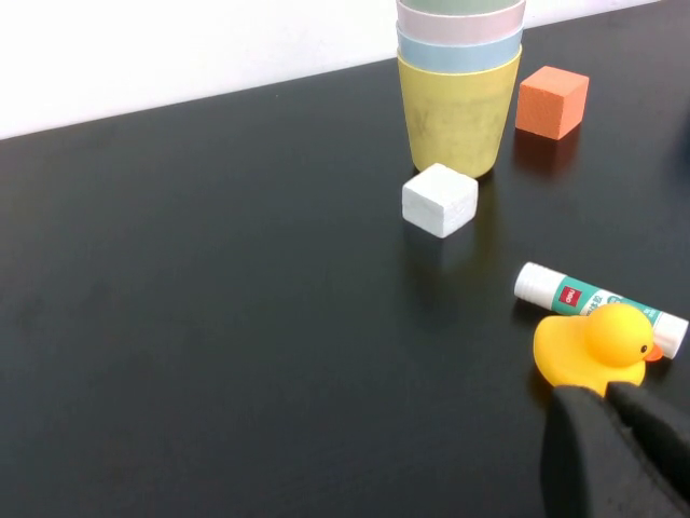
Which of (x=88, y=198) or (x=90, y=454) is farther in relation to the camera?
(x=88, y=198)

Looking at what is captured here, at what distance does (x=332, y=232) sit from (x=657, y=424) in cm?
33.6

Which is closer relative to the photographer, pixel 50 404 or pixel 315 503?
pixel 315 503

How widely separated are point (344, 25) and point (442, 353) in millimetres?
380

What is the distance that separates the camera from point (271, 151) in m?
0.510

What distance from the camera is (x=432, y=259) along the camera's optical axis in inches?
15.65

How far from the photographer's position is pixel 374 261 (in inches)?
15.72

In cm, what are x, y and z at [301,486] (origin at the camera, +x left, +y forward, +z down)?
(2.0, 28.5, 9.5)

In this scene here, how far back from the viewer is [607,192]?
438 mm

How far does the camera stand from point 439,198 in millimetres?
402

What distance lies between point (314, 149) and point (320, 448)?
0.273 metres

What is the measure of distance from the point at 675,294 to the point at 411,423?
169 millimetres

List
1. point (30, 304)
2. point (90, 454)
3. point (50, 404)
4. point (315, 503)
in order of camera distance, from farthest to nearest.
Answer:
point (30, 304) → point (50, 404) → point (90, 454) → point (315, 503)

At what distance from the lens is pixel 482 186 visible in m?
0.454

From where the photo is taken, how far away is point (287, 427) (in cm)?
30.9

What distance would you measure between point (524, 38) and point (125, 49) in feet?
1.228

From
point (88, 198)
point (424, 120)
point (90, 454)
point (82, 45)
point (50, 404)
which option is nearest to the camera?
point (90, 454)

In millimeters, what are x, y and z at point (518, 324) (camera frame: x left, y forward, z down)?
(-91, 351, 31)

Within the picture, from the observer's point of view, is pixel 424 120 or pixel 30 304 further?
pixel 424 120

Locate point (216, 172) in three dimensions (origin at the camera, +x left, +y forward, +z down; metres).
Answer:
(0.098, 0.493, -0.070)

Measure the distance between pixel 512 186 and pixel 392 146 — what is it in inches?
4.02

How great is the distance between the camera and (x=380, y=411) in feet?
1.025

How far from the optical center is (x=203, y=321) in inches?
14.48
